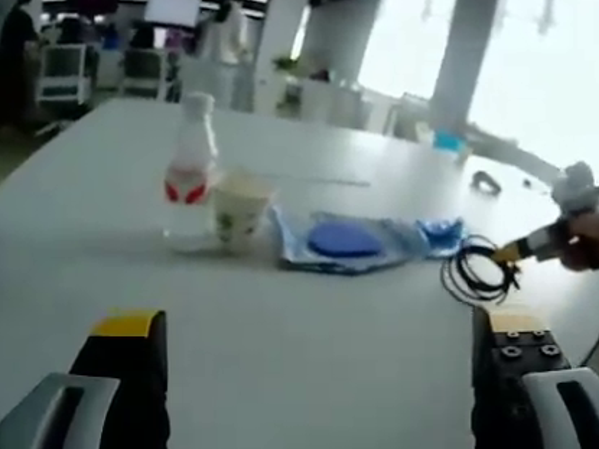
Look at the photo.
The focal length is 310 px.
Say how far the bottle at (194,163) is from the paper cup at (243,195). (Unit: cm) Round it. 6 centimetres
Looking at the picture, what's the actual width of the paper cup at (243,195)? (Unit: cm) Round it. 6 centimetres
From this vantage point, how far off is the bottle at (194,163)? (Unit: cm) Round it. 29 centimetres
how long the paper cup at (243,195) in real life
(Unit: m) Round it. 0.09 metres
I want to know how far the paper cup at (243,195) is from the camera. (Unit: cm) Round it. 32 centimetres
